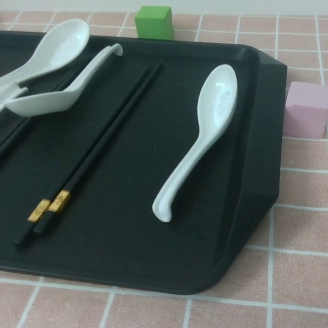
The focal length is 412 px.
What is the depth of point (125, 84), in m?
0.441
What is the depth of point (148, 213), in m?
0.312
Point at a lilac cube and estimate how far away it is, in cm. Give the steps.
Pixel: (307, 109)
Opposite edges: (303, 137), (310, 83)
Span in pixels = sqrt((310 - 303)^2 + (137 - 83)^2) = 54 px
Real span: about 5.1 cm
Distance from the camera = focal length * real span / span in pixels = 412 * 5.1 / 54 = 38.9 cm
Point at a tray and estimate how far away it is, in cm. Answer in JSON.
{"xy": [120, 228], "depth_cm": 30.3}
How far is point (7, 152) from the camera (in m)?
0.363
